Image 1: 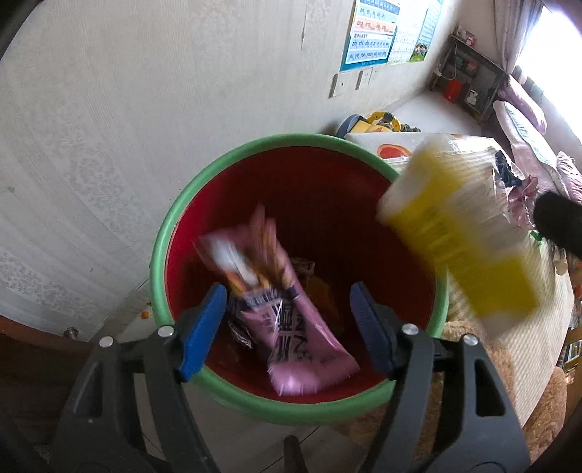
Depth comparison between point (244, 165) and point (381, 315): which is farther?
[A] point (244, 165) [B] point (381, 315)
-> [A] point (244, 165)
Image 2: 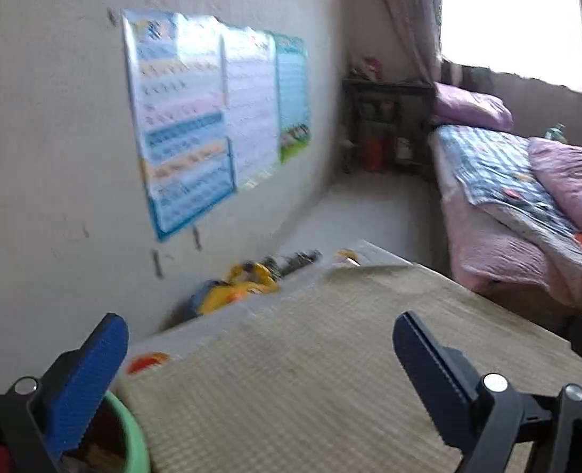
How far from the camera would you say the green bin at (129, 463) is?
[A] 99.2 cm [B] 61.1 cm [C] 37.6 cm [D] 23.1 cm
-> [D] 23.1 cm
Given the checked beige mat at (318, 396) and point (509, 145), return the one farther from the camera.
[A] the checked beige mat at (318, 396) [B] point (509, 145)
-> [B] point (509, 145)
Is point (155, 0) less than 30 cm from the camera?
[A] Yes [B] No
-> [B] No
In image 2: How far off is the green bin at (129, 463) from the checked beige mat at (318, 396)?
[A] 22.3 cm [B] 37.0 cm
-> [A] 22.3 cm
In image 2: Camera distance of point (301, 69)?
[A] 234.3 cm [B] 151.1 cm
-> [B] 151.1 cm
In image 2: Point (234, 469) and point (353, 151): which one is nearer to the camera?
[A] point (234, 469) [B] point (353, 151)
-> [A] point (234, 469)
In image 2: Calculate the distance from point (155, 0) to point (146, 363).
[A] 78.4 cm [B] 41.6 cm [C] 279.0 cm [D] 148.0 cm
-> [A] 78.4 cm
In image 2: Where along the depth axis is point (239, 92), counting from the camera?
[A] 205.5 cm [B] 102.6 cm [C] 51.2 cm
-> [B] 102.6 cm
